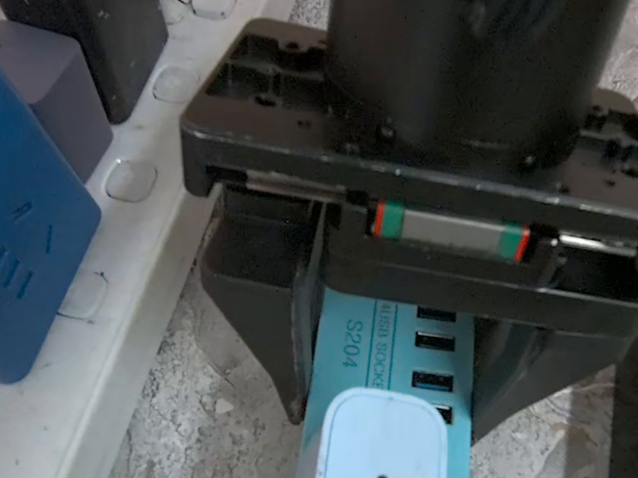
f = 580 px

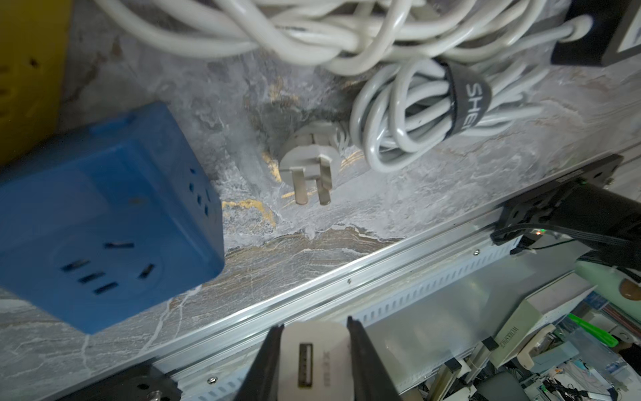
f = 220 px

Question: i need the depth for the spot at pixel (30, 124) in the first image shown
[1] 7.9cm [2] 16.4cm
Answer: 2

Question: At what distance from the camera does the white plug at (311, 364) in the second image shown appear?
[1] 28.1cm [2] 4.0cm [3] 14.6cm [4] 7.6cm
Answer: 4

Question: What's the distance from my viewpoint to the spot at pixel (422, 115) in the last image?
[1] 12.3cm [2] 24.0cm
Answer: 1

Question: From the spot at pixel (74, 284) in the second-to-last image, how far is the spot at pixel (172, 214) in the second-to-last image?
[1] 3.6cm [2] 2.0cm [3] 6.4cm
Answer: 1

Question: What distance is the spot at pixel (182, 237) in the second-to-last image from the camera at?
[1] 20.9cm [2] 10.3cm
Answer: 1

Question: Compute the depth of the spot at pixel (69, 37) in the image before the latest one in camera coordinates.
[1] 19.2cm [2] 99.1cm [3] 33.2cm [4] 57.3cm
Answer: 1

